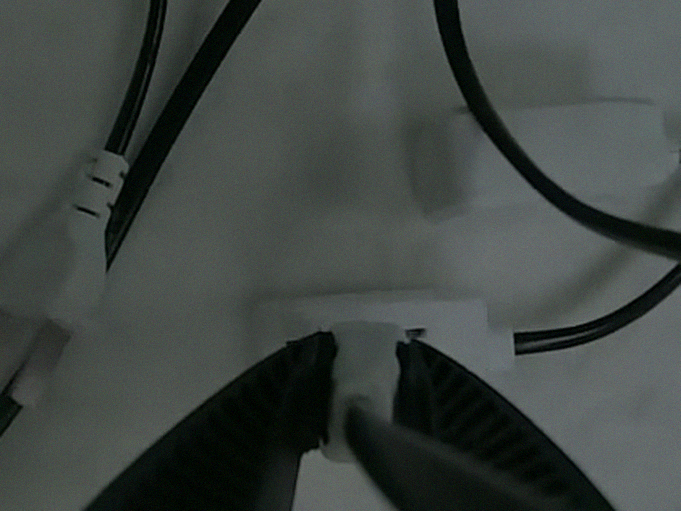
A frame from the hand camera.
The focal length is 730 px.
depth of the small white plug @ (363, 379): 0.122 m.
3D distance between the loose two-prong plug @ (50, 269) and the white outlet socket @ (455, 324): 0.088 m.
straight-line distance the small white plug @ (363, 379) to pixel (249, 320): 0.050 m.
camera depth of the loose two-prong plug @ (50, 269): 0.150 m.
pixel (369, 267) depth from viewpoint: 0.169 m.
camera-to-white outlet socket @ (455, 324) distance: 0.170 m.
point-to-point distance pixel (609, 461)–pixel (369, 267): 0.077 m.
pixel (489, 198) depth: 0.140 m.
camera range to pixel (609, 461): 0.175 m.
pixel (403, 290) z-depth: 0.170 m.
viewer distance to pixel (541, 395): 0.173 m.
